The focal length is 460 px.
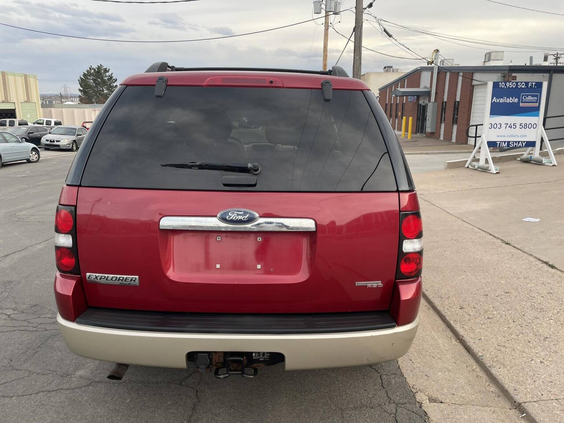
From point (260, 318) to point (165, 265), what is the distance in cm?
58

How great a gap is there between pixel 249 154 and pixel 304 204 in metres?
0.40

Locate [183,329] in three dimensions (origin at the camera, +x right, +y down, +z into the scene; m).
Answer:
(-0.51, 0.61, 2.35)

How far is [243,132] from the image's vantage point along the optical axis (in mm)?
2736

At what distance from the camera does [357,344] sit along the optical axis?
240cm

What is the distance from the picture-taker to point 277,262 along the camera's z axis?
240 cm

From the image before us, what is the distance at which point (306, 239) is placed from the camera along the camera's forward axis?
240 centimetres

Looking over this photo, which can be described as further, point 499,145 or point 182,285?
point 499,145

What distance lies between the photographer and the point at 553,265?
5.16 meters

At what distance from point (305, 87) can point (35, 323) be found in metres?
3.33

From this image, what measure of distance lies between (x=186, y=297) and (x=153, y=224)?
1.40ft

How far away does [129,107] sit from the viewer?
8.49 ft

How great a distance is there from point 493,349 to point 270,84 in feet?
8.69

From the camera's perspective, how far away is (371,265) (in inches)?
96.1

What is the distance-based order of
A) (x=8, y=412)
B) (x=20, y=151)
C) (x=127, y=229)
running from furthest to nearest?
(x=20, y=151)
(x=8, y=412)
(x=127, y=229)

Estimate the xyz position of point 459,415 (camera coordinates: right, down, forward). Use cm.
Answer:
(111, 128, 286)

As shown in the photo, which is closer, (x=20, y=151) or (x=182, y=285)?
(x=182, y=285)

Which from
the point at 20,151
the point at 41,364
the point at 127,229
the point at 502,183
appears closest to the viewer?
the point at 127,229

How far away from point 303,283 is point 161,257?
0.75 metres

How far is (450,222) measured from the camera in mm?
7496

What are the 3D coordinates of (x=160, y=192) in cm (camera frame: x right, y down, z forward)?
(-63, -10, 236)

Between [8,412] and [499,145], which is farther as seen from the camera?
[499,145]

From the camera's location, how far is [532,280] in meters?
4.79
